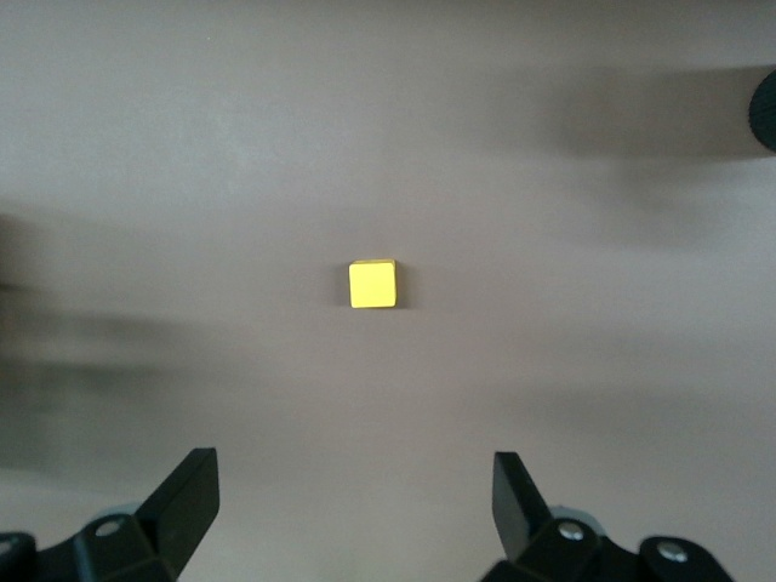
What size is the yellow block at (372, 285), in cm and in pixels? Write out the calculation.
Actual span ≈ 5.3 cm
Endpoints: (372, 260), (372, 307)
Apparent span = 307 - 260 = 47 px
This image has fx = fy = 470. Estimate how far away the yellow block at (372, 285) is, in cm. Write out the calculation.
Distance from the camera = focal length · actual span / apparent span = 470 · 5.3 / 47 = 53.0 cm
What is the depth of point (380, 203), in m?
0.560
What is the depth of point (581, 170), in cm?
53.4
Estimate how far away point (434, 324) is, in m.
0.578
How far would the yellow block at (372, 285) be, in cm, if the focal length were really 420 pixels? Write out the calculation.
Distance from the camera = focal length · actual span / apparent span = 420 · 5.3 / 47 = 47.4 cm
